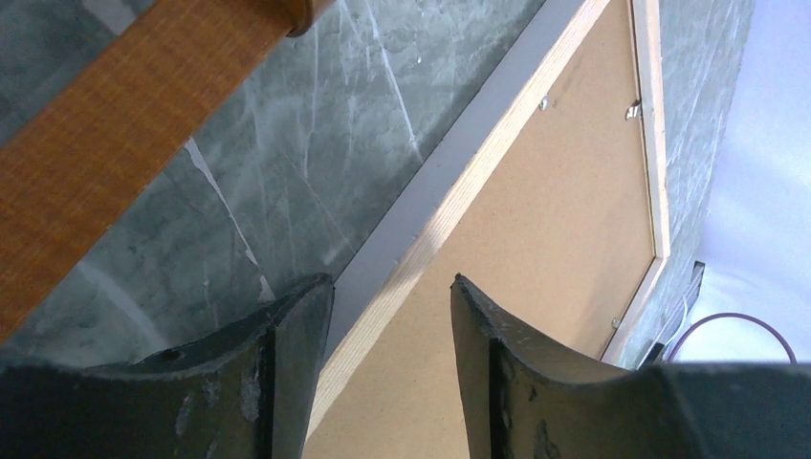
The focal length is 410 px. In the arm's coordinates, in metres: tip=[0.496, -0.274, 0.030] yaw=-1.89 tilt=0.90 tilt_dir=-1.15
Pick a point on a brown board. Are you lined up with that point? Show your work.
Brown board: pixel (550, 243)
Spot straight below the gripper: (386, 280)
Error right in the picture ≈ 0.146 m
Error up in the picture ≈ -0.027 m (measured parallel to the ground, though from here the point appears above the landing spot)
Picture right, in the arm's axes = (cos(yaw), sin(yaw)) = (cos(-1.89), sin(-1.89)) = (-0.314, -0.949)
Picture up, in the arm's axes = (-sin(yaw), cos(yaw)) = (0.949, -0.314)
Move = error right × picture right + error up × picture up = 0.146 × (-0.314, -0.949) + (-0.027) × (0.949, -0.314) = (-0.071, -0.130) m
Goal = tip + move = (0.496, -0.274) + (-0.071, -0.130) = (0.425, -0.404) m
Length of the move = √((-0.071)² + (-0.130)²) = 0.148 m
Lined up (within 0.02 m)? 0.148 ≥ 0.02, so no
